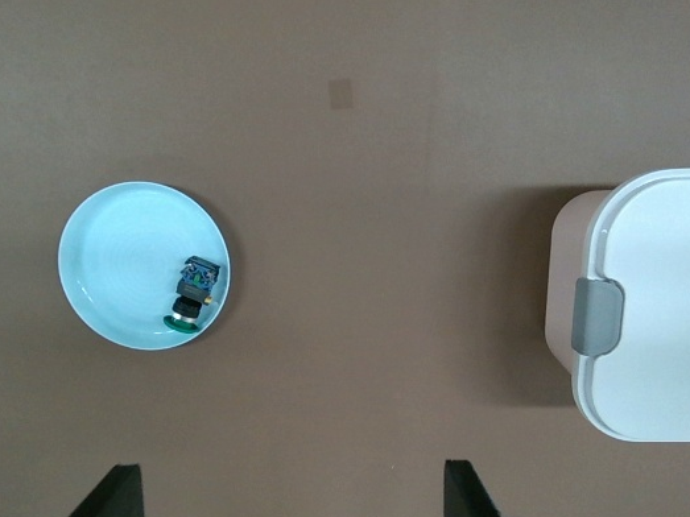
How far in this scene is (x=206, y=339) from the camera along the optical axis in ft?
1.889

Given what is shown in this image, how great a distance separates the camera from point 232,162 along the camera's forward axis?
54.4 cm

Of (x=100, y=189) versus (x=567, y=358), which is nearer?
(x=567, y=358)

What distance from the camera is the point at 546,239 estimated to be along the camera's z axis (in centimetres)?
56.8

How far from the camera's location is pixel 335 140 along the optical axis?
1.781ft

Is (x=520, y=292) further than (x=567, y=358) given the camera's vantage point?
Yes

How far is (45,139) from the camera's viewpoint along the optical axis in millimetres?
534

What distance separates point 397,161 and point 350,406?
285 mm

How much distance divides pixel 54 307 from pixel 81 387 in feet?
0.322

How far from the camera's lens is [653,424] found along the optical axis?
1.439 feet

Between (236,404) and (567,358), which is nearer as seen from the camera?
(567,358)

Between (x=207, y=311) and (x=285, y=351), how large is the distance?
0.099 metres

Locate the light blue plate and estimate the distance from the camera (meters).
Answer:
[114,259], 0.553 meters

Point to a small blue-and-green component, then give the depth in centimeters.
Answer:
[193,293], 53.5 centimeters

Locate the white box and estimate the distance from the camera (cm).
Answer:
(674,311), 42.2 cm

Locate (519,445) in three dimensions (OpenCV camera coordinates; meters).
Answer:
(0.209, 0.224, 0.609)

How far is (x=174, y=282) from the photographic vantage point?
56.0cm

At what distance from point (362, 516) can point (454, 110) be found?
489mm

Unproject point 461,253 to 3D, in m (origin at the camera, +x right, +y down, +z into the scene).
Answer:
(0.127, -0.005, 0.568)

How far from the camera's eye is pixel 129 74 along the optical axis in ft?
1.723
